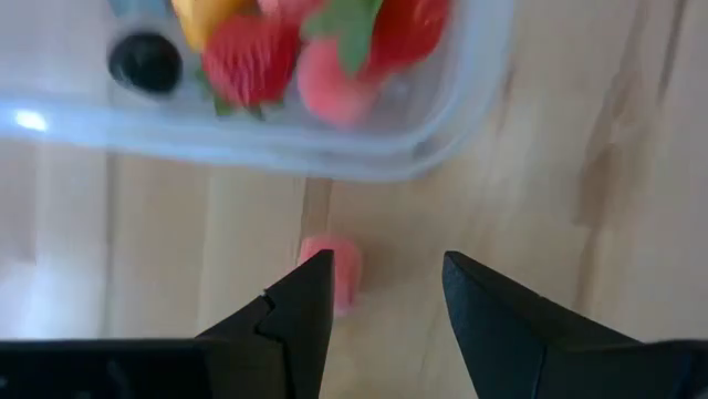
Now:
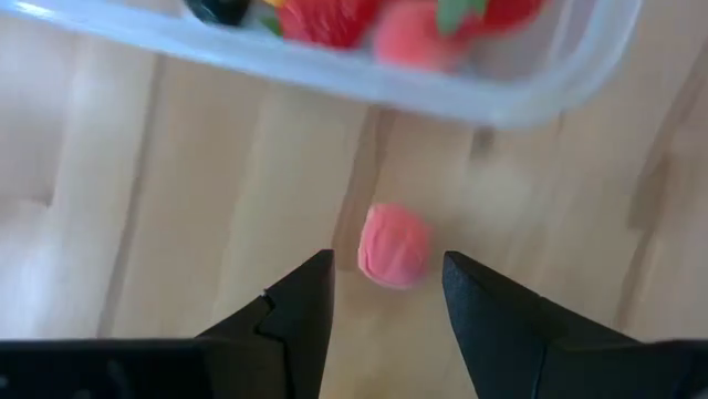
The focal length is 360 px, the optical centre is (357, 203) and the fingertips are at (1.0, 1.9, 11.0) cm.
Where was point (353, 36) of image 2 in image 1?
[276, 87]
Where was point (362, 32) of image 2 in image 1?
[284, 84]
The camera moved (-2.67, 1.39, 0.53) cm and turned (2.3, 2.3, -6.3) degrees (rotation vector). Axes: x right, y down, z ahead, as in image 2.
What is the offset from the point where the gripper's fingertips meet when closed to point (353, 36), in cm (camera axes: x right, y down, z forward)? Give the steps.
In image 1: (276, 87)
Lens distortion: small
Without the rotation = (276, 87) rotated by (-2.3, -2.3, 6.3) degrees = (274, 93)
Disparity in x = 274 - 353 = -79 px
Pixels from centre = 274 - 357 = -83 px
Depth = (focal length · move right - pixels from centre · move ahead) / disparity = (360 · (-2.67) - (-83) · 0.53) / (-79) = (-961.2 - (-43.99)) / (-79) = -917.21 / (-79) = 11.6 cm
Right of the camera = (x - centre x) · depth / focal length = (353 - 357) · 11.6 / 360 = -0.1 cm
Down from the camera = (y - centre y) · depth / focal length = (36 - 203) · 11.6 / 360 = -5.4 cm
From the fingertips = (right, down, depth) - fingertips = (-0.1, -5.4, 11.6) - (1.0, 1.9, 11.0) = (-1.1, -7.3, 0.6) cm
Between the fingers? no
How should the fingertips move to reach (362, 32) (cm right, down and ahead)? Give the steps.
In image 1: (284, 84)
Lens distortion: small
Without the rotation = (284, 84) rotated by (-2.3, -2.3, 6.3) degrees = (283, 91)
Disparity in x = 283 - 362 = -79 px
Pixels from centre = 283 - 357 = -74 px
Depth = (focal length · move right - pixels from centre · move ahead) / disparity = (360 · (-2.67) - (-74) · 0.53) / (-79) = (-961.2 - (-39.22)) / (-79) = -921.98 / (-79) = 11.7 cm
Right of the camera = (x - centre x) · depth / focal length = (362 - 357) · 11.7 / 360 = 0.2 cm
Down from the camera = (y - centre y) · depth / focal length = (32 - 203) · 11.7 / 360 = -5.6 cm
From the fingertips = (right, down, depth) - fingertips = (0.2, -5.6, 11.7) - (1.0, 1.9, 11.0) = (-0.8, -7.5, 0.7) cm
Between the fingers? no
